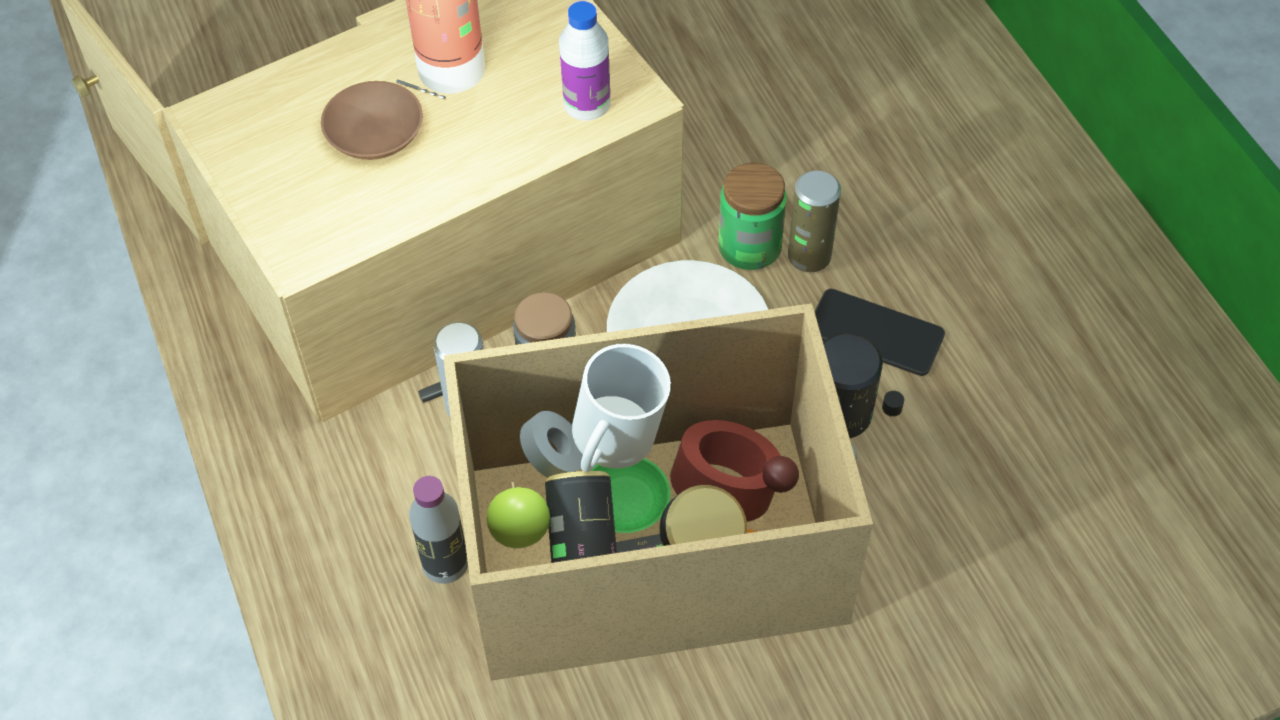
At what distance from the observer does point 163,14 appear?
7.365 ft

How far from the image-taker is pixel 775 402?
1.818 m

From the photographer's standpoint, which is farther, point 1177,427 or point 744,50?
point 744,50

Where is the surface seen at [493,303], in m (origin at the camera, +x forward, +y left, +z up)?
(1.890, 0.168, 0.065)

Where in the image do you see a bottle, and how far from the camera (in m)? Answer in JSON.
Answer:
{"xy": [585, 64], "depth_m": 1.738}

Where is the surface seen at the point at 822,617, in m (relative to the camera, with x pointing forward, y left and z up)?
(1.702, -0.189, -0.266)

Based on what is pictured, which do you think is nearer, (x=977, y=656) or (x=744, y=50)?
(x=977, y=656)

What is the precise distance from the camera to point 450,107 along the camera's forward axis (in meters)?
1.823

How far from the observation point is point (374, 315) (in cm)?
178.2

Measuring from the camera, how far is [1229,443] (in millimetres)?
1847

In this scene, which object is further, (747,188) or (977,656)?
(747,188)

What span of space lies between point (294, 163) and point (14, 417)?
4.308 ft

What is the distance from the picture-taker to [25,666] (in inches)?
101.61

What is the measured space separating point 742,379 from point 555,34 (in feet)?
1.508

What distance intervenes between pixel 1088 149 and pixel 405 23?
0.872m

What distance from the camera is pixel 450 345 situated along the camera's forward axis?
176.9 centimetres

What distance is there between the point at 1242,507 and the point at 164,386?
1.840 metres

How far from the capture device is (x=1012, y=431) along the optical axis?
73.19 inches
